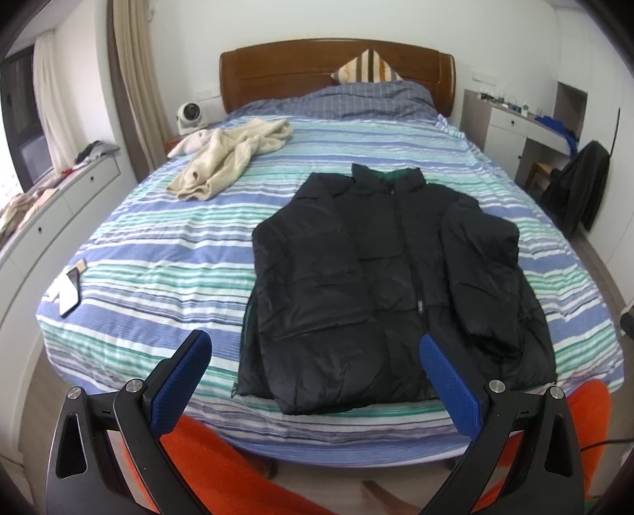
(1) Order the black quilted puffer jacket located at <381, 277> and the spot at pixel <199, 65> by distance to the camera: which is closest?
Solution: The black quilted puffer jacket located at <381, 277>
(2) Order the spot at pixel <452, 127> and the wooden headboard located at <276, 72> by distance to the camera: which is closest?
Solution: The spot at pixel <452, 127>
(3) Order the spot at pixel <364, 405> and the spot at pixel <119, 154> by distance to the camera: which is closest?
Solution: The spot at pixel <364, 405>
